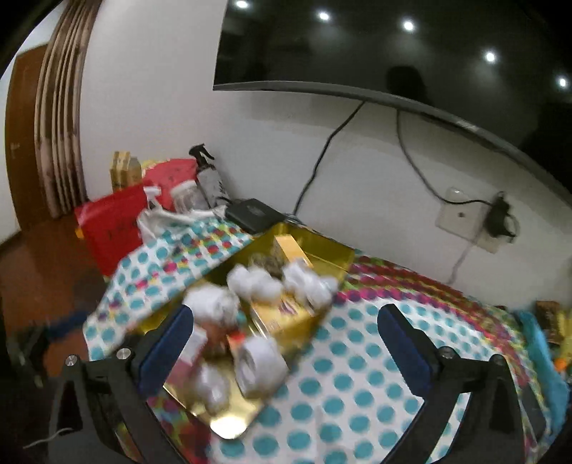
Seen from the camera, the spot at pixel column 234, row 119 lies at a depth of 49 centimetres.
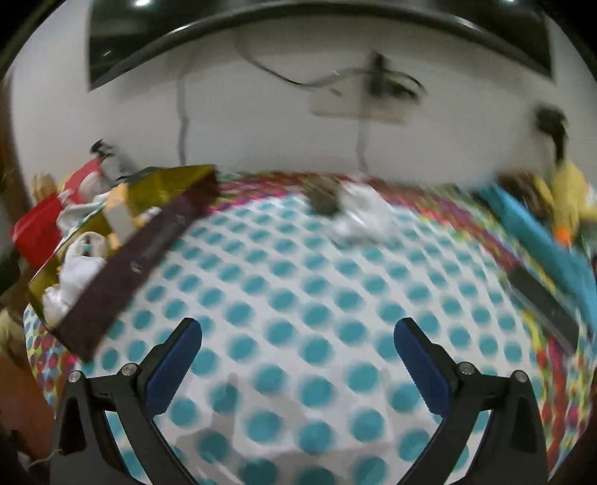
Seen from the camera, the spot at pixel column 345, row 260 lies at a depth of 23 centimetres.
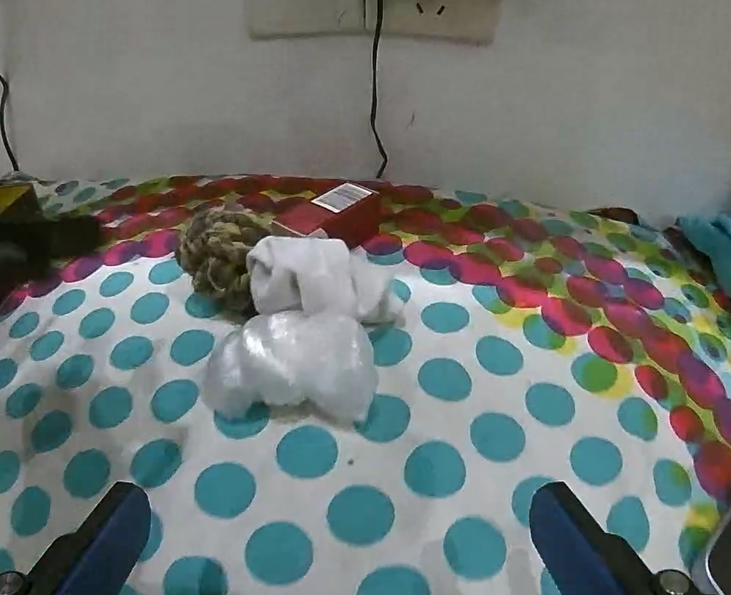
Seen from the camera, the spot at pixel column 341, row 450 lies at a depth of 17 centimetres.
